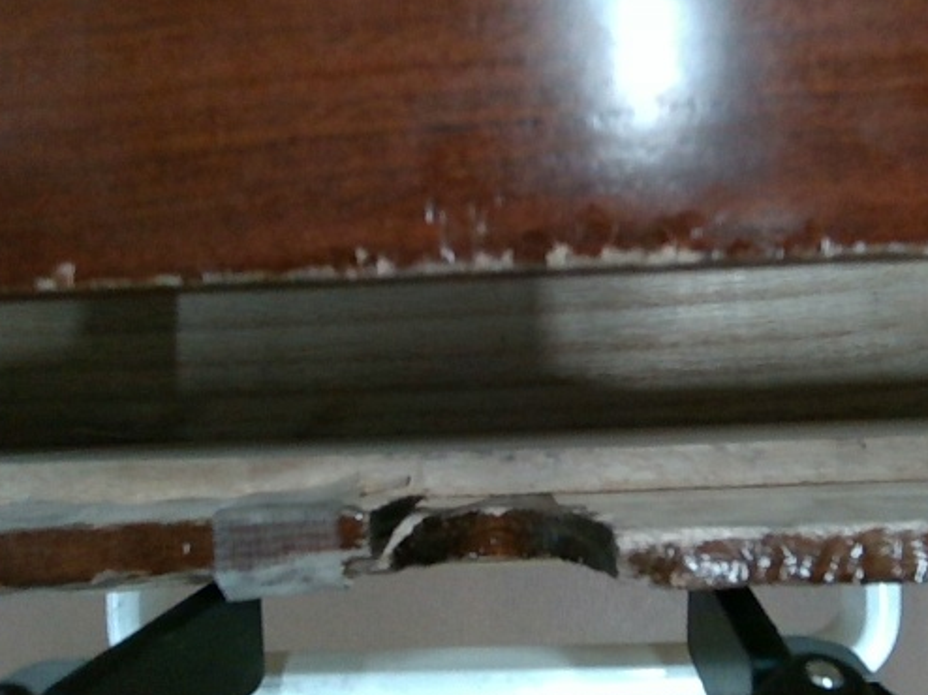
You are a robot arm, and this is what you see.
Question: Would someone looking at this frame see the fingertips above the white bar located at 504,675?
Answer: Yes.

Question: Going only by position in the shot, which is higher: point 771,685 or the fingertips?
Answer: The fingertips.

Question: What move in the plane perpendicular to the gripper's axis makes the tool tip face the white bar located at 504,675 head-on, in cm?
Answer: Right: 0.7 cm, down: 3.1 cm.

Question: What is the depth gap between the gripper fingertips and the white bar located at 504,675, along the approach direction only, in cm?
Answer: 1.5 cm.

